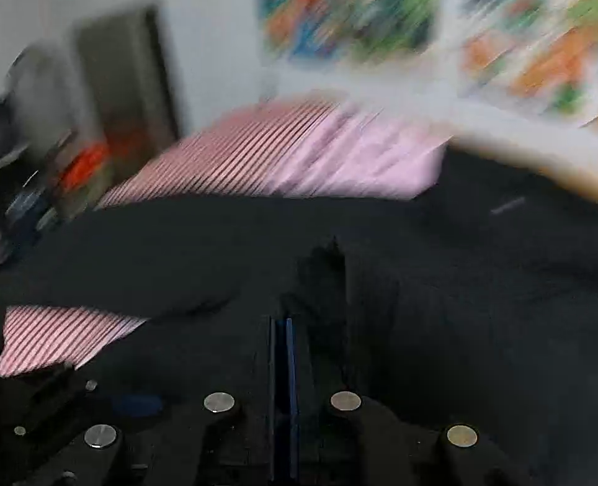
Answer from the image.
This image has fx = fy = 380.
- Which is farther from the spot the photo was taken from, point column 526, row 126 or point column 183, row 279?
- Point column 526, row 126.
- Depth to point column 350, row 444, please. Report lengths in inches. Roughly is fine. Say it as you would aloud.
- Three inches.
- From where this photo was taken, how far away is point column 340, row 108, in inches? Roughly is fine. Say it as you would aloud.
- Twenty-four inches.
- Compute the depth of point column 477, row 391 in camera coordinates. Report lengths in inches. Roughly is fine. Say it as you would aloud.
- Eight inches.
